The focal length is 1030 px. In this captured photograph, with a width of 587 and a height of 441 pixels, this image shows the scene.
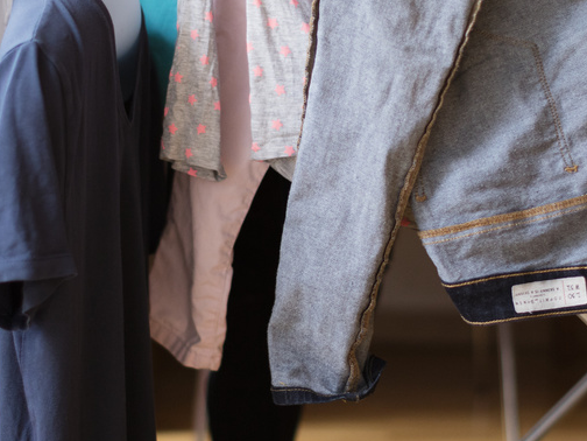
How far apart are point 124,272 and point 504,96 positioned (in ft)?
1.50

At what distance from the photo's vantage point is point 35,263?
934 millimetres

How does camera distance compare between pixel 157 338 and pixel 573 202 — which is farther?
pixel 157 338

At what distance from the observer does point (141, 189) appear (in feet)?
4.02

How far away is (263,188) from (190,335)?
0.22 meters

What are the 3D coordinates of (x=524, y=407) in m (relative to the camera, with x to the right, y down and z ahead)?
(0.57, 0.46, 2.51)

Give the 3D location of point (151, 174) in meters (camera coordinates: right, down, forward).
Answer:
(-0.17, -0.06, 1.28)

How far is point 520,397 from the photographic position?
2587 millimetres

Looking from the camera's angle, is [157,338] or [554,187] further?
[157,338]

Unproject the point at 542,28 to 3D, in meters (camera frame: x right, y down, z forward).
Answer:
(0.25, -0.19, 1.03)

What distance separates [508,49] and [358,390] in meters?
0.38

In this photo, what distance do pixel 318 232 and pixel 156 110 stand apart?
1.07 ft

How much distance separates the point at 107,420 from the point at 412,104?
1.51 ft

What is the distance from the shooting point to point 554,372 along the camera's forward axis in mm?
2771

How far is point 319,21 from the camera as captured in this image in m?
1.02

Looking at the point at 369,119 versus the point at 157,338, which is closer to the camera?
the point at 369,119

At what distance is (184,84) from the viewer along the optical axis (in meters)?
1.17

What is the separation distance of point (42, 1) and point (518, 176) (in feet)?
1.65

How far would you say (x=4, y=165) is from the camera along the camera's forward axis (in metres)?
0.95

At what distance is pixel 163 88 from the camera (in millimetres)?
1280

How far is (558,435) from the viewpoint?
231 cm
